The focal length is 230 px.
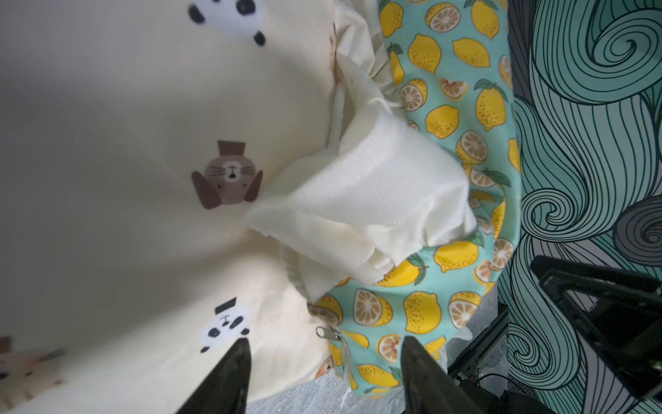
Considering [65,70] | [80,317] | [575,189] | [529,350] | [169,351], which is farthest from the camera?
[529,350]

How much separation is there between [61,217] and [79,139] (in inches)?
0.98

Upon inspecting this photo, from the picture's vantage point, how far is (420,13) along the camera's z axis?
16.5 centimetres

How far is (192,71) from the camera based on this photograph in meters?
0.082

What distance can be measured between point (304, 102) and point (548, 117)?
0.640 metres

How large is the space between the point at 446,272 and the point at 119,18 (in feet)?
0.527

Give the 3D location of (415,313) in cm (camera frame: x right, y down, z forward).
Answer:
(4.5, 5.4, 12.6)

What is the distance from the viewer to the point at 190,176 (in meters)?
0.091

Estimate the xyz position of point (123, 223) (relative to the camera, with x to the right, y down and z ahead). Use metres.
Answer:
(-0.076, 0.006, 0.083)

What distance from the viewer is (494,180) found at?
0.153m

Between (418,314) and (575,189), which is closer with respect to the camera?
(418,314)

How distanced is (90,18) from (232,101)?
0.041m

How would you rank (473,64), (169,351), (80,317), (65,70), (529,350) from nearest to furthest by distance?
1. (65,70)
2. (80,317)
3. (169,351)
4. (473,64)
5. (529,350)

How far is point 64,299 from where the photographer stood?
8.1 centimetres

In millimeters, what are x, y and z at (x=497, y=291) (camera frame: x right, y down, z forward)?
(443, 212, 628)

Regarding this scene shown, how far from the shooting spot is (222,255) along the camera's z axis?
0.368ft

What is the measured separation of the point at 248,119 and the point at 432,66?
0.447 ft

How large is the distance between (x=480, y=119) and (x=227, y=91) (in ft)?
0.516

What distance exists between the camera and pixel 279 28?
10.4 cm

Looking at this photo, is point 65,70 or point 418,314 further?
point 418,314

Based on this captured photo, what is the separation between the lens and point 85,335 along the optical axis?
0.089 m

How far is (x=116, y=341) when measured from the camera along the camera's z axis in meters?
0.097

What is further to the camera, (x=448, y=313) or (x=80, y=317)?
(x=448, y=313)
